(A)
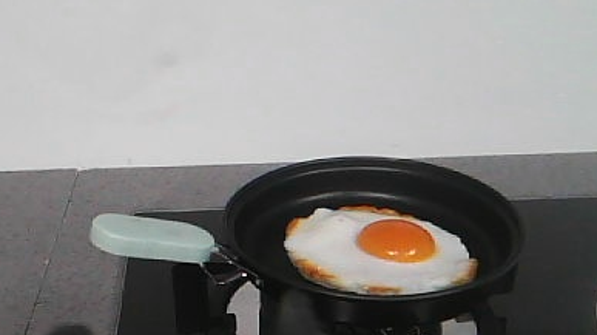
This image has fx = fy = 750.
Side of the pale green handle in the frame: left.
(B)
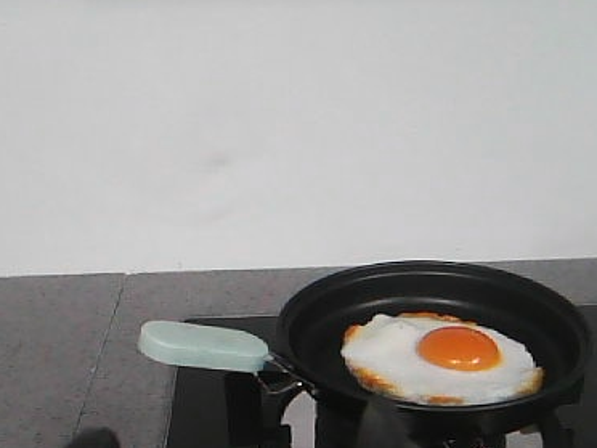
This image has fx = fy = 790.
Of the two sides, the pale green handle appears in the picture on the left.
